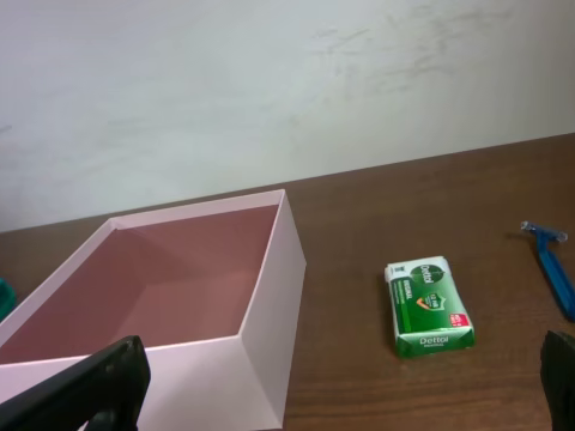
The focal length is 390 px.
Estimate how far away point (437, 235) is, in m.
0.428
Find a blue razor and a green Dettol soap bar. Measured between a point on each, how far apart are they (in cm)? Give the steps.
Blue razor: at (570, 303), depth ≈ 30.0 cm
Green Dettol soap bar: at (431, 322), depth ≈ 28.8 cm
Offset across the image ≈ 11.2 cm
Depth offset = 30.0 − 28.8 = 1.2 cm
Straight-line distance = √(offset across the image² + depth offset²) = √(11.2² + 1.2²) = 11.3 cm
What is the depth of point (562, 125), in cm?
59.6
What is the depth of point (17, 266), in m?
0.561
